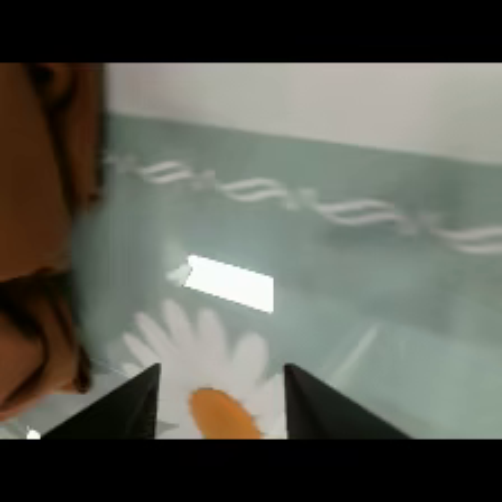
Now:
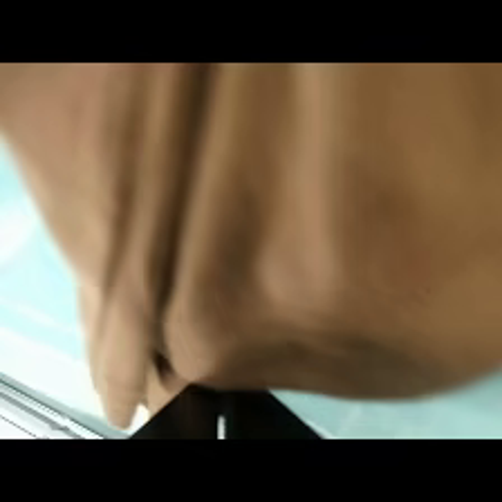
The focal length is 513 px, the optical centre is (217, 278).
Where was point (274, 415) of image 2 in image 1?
on the gripper
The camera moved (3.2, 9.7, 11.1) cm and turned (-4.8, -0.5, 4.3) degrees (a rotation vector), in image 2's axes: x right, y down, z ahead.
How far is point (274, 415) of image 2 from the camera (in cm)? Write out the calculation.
Match in image 1: it moves with the camera, so can't triangulate
Depth ≈ 14.4 cm
